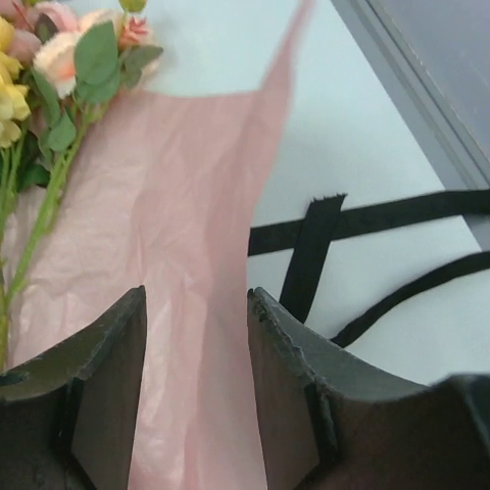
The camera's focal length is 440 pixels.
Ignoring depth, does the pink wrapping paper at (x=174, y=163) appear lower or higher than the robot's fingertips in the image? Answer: higher
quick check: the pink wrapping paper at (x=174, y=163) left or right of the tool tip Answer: left
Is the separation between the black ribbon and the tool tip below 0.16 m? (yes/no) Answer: no
